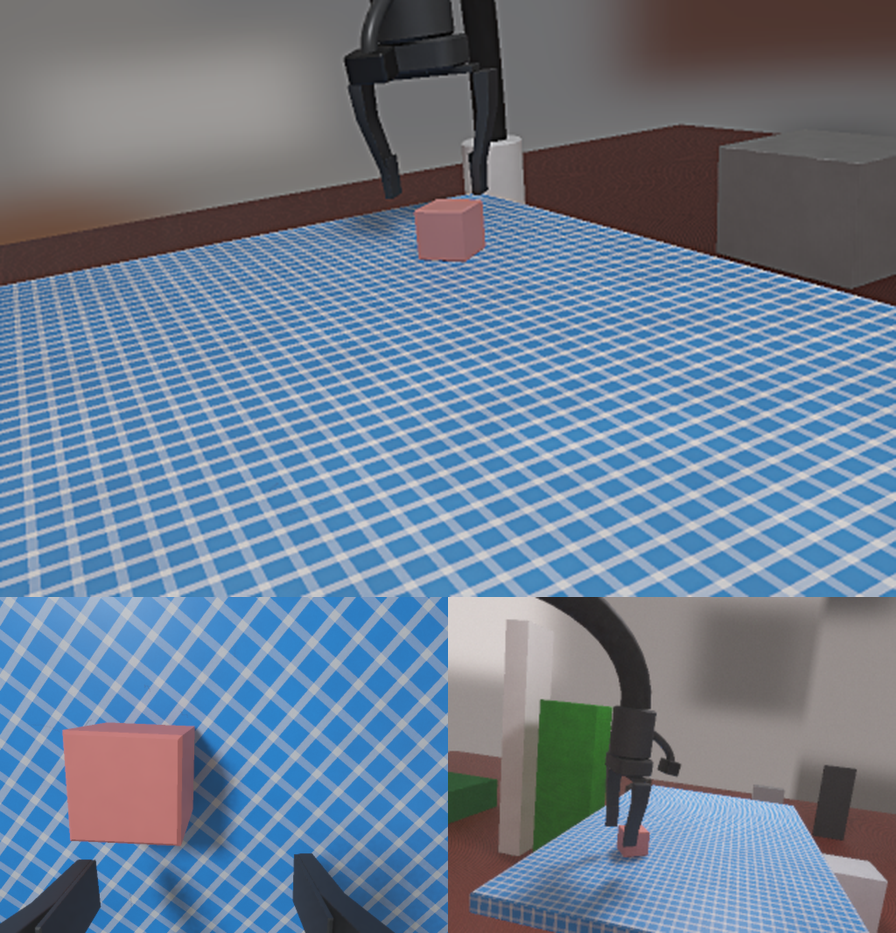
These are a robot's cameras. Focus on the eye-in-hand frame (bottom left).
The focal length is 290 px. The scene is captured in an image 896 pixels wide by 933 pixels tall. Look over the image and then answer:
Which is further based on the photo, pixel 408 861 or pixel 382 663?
pixel 408 861

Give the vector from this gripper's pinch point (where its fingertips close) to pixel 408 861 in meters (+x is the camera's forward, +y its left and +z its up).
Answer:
(0.046, -0.115, -0.008)

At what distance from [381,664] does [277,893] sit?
5.31 inches

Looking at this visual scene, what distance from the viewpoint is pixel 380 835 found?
0.162 m

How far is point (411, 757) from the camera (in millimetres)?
153

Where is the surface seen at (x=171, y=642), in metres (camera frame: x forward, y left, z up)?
(0.142, 0.025, 0.059)

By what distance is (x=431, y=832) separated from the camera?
161mm

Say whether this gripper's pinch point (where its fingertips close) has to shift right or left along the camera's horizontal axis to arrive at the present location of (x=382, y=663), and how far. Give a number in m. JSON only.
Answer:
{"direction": "right", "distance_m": 0.089}

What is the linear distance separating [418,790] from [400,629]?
0.082 meters

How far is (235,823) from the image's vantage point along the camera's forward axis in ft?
0.530

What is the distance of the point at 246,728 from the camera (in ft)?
0.494

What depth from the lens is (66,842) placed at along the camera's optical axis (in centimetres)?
16.5

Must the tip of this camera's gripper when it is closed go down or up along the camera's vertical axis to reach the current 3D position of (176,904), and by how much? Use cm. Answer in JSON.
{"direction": "down", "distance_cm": 3.5}

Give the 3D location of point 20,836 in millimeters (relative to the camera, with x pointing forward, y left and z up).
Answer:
(165, 114, -40)

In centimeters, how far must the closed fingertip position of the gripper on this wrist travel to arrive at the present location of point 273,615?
12.4

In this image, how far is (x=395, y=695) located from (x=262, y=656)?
0.070 meters

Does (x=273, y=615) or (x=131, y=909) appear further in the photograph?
(x=131, y=909)

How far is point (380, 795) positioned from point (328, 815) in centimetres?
3.0

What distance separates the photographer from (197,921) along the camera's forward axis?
0.574 feet

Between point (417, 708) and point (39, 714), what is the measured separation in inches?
7.55

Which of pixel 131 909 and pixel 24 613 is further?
pixel 131 909

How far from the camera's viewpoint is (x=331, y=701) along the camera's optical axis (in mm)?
147

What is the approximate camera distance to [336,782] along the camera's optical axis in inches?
6.15

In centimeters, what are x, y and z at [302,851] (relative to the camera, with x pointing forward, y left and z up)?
(16.5, -4.4, -4.8)

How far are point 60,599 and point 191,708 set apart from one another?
0.079 m
